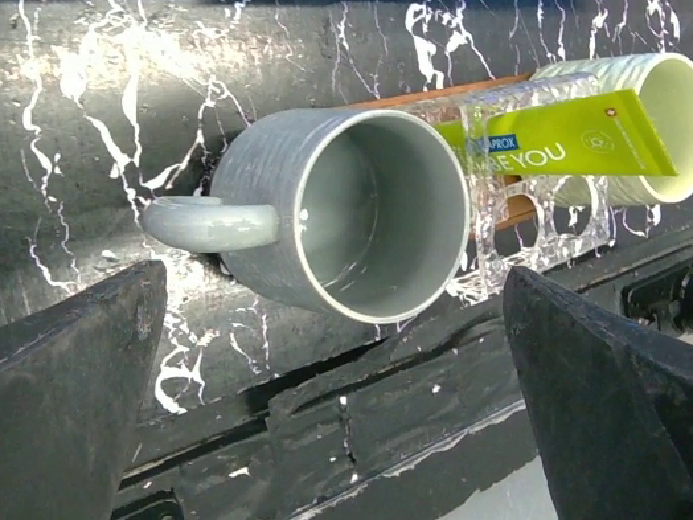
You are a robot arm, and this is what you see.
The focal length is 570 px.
Measure the gap from the fingertips to the grey mug at column 360, row 216. Answer in mm. Roughly is fine. Tell me briefly.
Answer: 174 millimeters from the fingertips.
